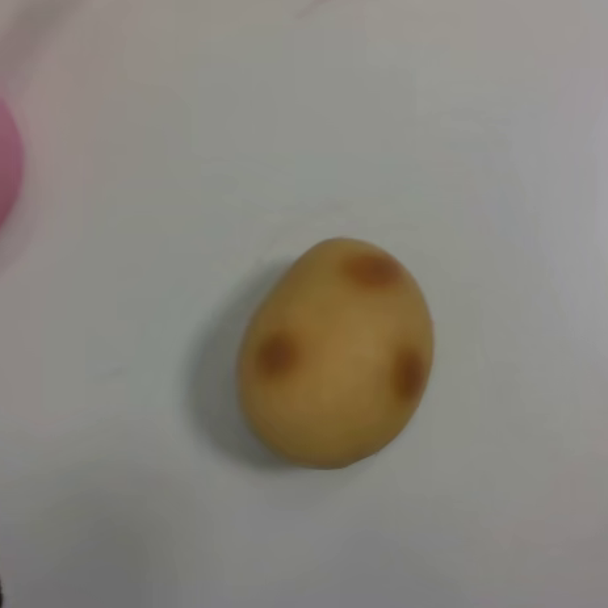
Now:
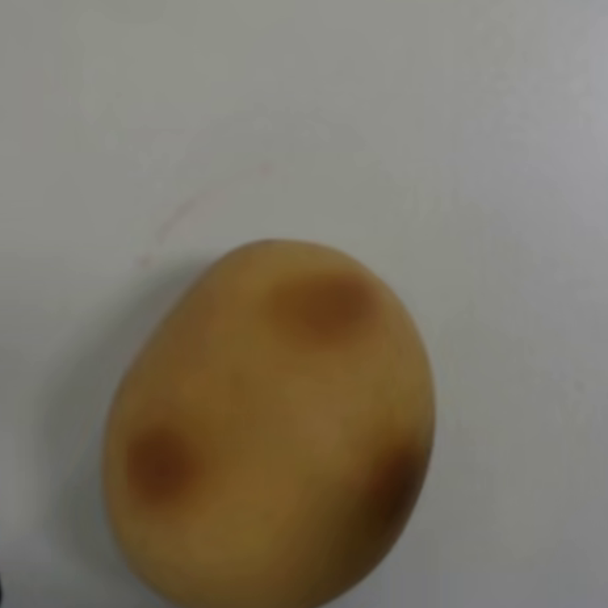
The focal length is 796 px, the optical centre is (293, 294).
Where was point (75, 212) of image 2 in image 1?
[215, 236]
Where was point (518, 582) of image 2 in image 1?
[489, 479]
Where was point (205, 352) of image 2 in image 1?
[305, 293]
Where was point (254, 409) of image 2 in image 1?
[331, 320]
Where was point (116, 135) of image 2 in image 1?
[242, 191]
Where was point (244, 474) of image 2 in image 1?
[325, 355]
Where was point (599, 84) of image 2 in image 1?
[538, 167]
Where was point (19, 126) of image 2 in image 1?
[184, 185]
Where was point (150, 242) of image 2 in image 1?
[259, 255]
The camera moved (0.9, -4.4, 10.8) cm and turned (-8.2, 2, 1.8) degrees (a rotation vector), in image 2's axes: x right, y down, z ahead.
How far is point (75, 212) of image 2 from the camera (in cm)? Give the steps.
Same point in image 1: (215, 236)
Lens distortion: small
Without the rotation = (215, 236) rotated by (8.2, -2, -1.8) degrees = (181, 122)
Disparity in x = 181 - 75 = 106 px
Pixels from centre = 181 - 293 = -112 px
Depth = (focal length * move right - pixels from centre * move ahead) / disparity = (796 * 0.9 - (-112) * 10.8) / 106 = (716.4 - (-1209.6)) / 106 = 1926 / 106 = 18.2 cm
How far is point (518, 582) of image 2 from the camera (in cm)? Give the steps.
Same point in image 1: (489, 479)
Lens distortion: small
Without the rotation = (489, 479) rotated by (8.2, -2, -1.8) degrees = (460, 355)
Disparity in y = 355 - 582 = -227 px
Pixels from centre = 355 - 294 = 61 px
Depth = (focal length * move down - pixels from centre * move ahead) / disparity = (796 * (-4.4) - 61 * 10.8) / (-227) = (-3502.4 - 658.8) / (-227) = -4161.2 / (-227) = 18.3 cm
